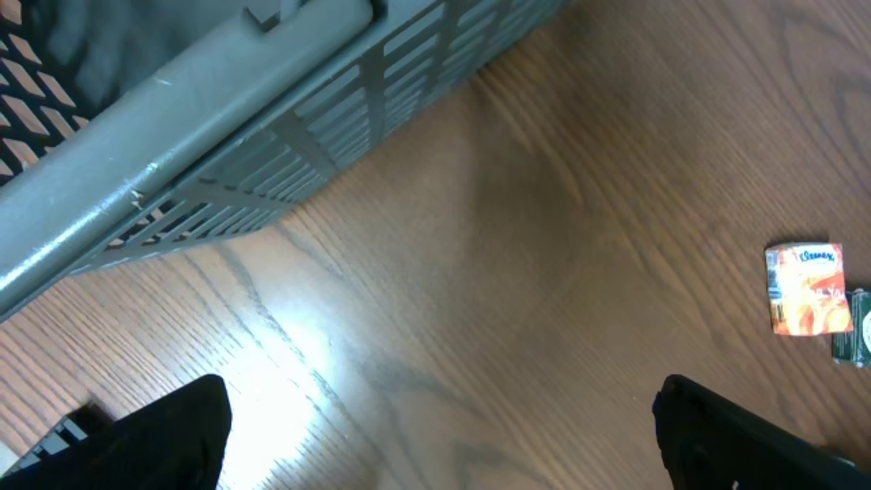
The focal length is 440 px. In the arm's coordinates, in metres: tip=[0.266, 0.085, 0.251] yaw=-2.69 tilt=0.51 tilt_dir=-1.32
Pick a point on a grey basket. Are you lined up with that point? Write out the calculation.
Grey basket: pixel (240, 127)
Spot straight below the gripper: (400, 302)
Error right in the image ≈ -0.053 m
Error up in the image ≈ 0.068 m
Image right, in the arm's axes = (cos(yaw), sin(yaw)) = (cos(-2.69), sin(-2.69)) = (-0.900, -0.436)
Image up, in the arm's axes = (-sin(yaw), cos(yaw)) = (0.436, -0.900)
Move = error right × image right + error up × image up = -0.053 × (-0.900, -0.436) + 0.068 × (0.436, -0.900) = (0.077, -0.038) m
Target = tip + move = (0.266, 0.085) + (0.077, -0.038) = (0.343, 0.047) m
Distance to move = √(0.077² + (-0.038)²) = 0.086 m
Lined up (within 0.02 m)? 0.086 ≥ 0.02, so no
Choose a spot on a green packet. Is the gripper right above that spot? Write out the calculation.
Green packet: pixel (851, 342)
Spot straight below the gripper: (400, 302)
Error right in the image ≈ 0.378 m
Error up in the image ≈ -0.031 m
Image right, in the arm's axes = (cos(yaw), sin(yaw)) = (cos(-2.69), sin(-2.69)) = (-0.900, -0.436)
Image up, in the arm's axes = (-sin(yaw), cos(yaw)) = (0.436, -0.900)
Move = error right × image right + error up × image up = 0.378 × (-0.900, -0.436) + (-0.031) × (0.436, -0.900) = (-0.354, -0.137) m
Target = tip + move = (0.266, 0.085) + (-0.354, -0.137) = (-0.088, -0.052) m
Distance to move = √((-0.354)² + (-0.137)²) = 0.380 m
Lined up (within 0.02 m)? 0.380 ≥ 0.02, so no
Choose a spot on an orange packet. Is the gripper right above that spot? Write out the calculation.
Orange packet: pixel (806, 264)
Spot straight below the gripper: (400, 302)
Error right in the image ≈ 0.327 m
Error up in the image ≈ 0.034 m
Image right, in the arm's axes = (cos(yaw), sin(yaw)) = (cos(-2.69), sin(-2.69)) = (-0.900, -0.436)
Image up, in the arm's axes = (-sin(yaw), cos(yaw)) = (0.436, -0.900)
Move = error right × image right + error up × image up = 0.327 × (-0.900, -0.436) + 0.034 × (0.436, -0.900) = (-0.279, -0.173) m
Target = tip + move = (0.266, 0.085) + (-0.279, -0.173) = (-0.013, -0.088) m
Distance to move = √((-0.279)² + (-0.173)²) = 0.328 m
Lined up (within 0.02 m)? 0.328 ≥ 0.02, so no
